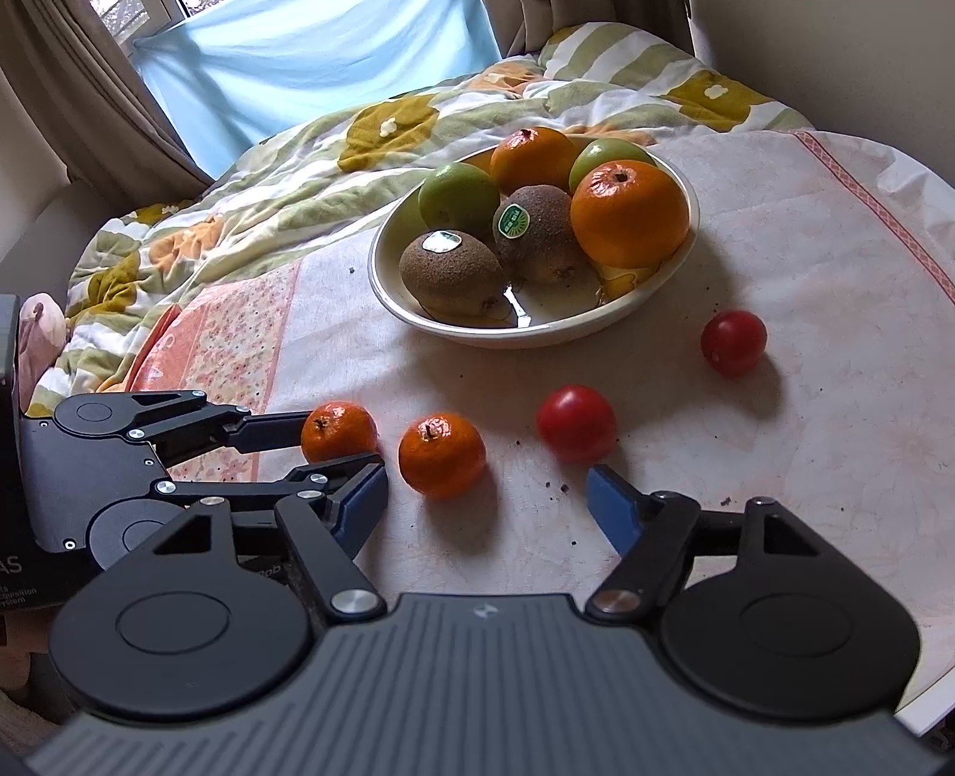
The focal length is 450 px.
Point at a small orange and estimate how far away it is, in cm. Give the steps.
Position in the image: (442, 456)
Edges: (413, 488), (469, 422)
Span in pixels = sqrt((469 - 413)^2 + (488 - 422)^2) = 87 px
True span ≈ 3.7 cm
Distance from the camera = focal length * true span / span in pixels = 450 * 3.7 / 87 = 19.1 cm
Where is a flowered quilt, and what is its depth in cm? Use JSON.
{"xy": [323, 181], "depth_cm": 86.5}
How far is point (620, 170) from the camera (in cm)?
19.0
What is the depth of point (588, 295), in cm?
23.5
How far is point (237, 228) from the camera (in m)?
0.87
